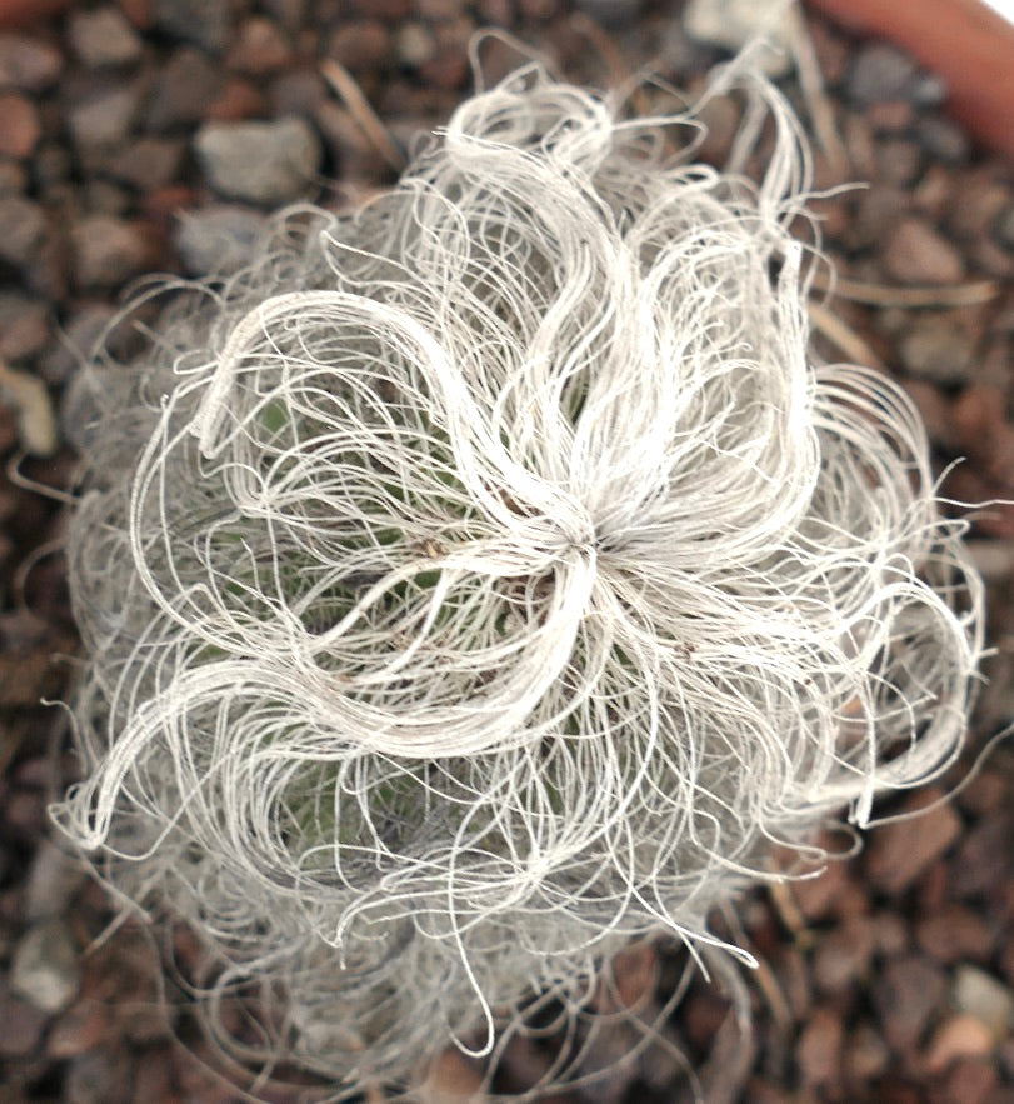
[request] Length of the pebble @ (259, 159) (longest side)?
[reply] 1.3 centimetres
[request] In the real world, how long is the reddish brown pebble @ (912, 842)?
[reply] 1.1 centimetres
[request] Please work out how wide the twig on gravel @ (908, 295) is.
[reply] 0.2 centimetres
